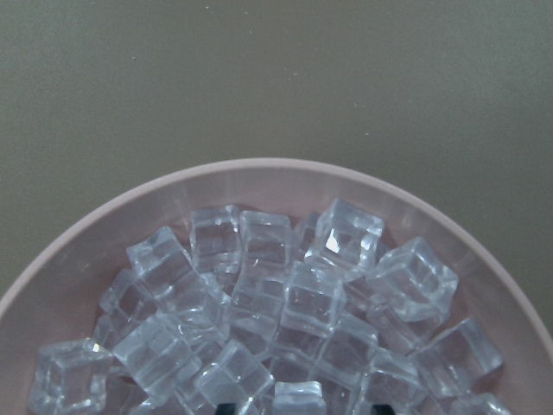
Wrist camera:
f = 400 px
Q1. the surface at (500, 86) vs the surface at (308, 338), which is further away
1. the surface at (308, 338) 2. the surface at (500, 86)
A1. 2

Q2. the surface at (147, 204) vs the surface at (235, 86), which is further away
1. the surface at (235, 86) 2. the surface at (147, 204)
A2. 1

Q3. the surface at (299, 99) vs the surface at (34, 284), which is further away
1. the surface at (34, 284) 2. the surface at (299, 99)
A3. 2

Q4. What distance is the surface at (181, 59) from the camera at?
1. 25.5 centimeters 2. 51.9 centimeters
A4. 1

